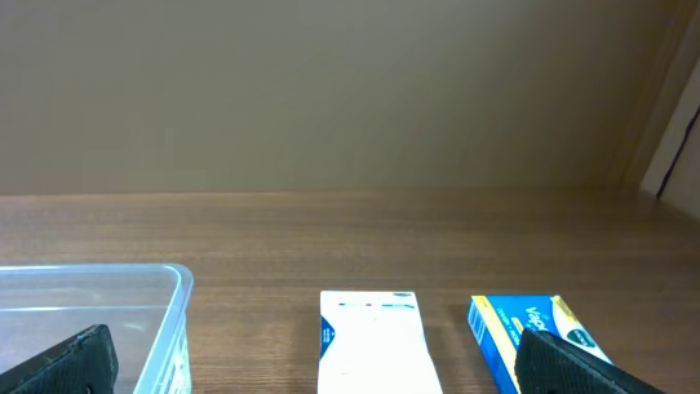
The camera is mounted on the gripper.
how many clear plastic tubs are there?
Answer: there's one clear plastic tub.
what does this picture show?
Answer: it shows a gripper's view of a wooden surface with a see-through container and a couple of boxes on it.
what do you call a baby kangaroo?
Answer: a baby kangaroo is called a joey.
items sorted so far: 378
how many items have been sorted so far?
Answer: 378 items
Please report the distance between the lens and the white box located at (x=377, y=358). Use centimeters.
Answer: 29.1cm.
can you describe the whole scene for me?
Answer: a clear plastic tub, a mostly white box and a blue and yellow box sit on a brown wooden surface. there's a plain greyish-beige wall behind them, and dark gripper fingers poke in at the bottom corners.
